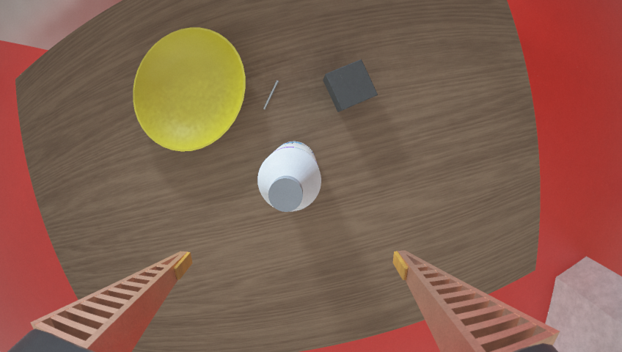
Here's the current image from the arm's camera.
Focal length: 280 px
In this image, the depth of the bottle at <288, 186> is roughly 238 mm.
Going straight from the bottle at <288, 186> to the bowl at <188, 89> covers 290 mm.
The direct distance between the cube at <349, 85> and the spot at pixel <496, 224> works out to 404 mm.
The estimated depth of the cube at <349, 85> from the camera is 366 mm.
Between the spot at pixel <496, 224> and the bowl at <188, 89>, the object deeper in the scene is the spot at pixel <496, 224>.
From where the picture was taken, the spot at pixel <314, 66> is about 413 mm away.
